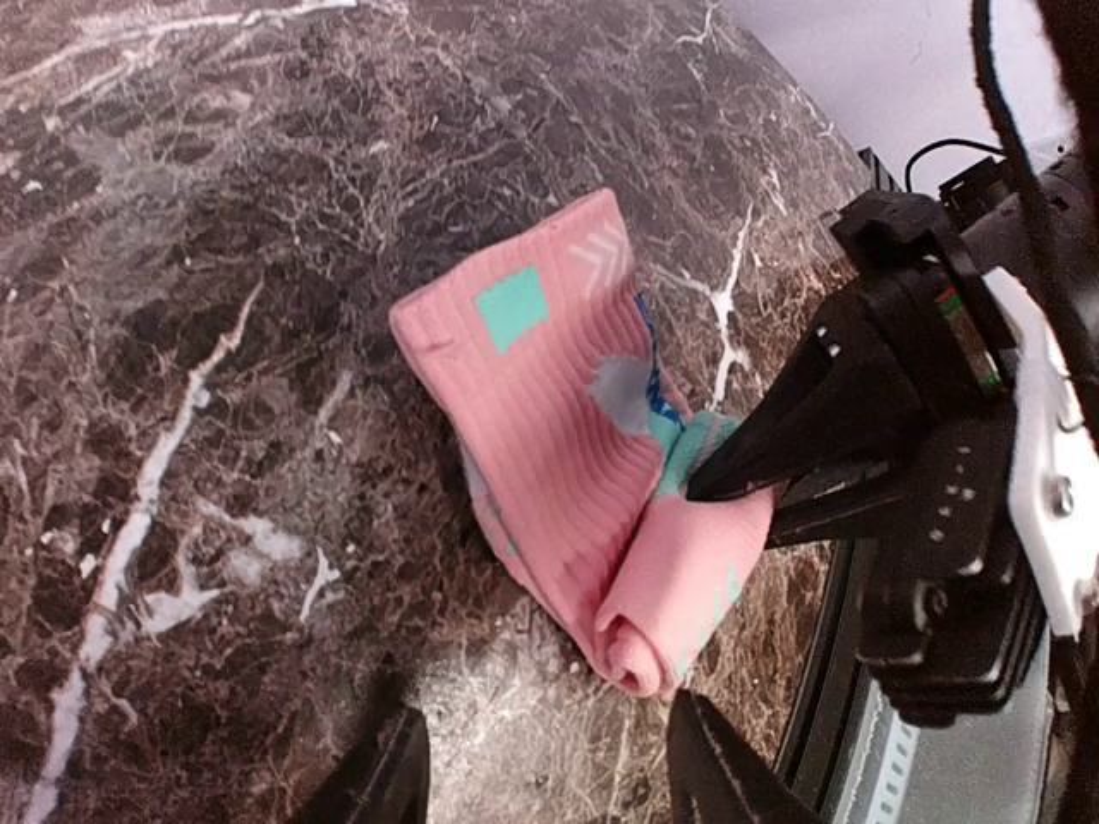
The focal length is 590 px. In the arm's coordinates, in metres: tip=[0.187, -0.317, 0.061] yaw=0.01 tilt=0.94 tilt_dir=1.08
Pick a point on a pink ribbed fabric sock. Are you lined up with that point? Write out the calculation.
Pink ribbed fabric sock: pixel (533, 344)
Going straight down, the gripper lands at: (420, 693)
Error right in the image: about 0.015 m
Error up in the image: about 0.088 m
Image right, in the arm's axes = (cos(yaw), sin(yaw)) = (cos(0.01), sin(0.01)) = (1.000, 0.010)
Image up, in the arm's axes = (-sin(yaw), cos(yaw)) = (-0.010, 1.000)
Move = error right * image right + error up * image up = 0.015 * (1.000, 0.010) + 0.088 * (-0.010, 1.000) = (0.014, 0.088) m
Goal = tip + move = (0.187, -0.317) + (0.014, 0.088) = (0.201, -0.229) m
Length of the move = sqrt(0.014^2 + 0.088^2) = 0.089 m
Lined up (within 0.02 m)? 0.089 >= 0.02, so no
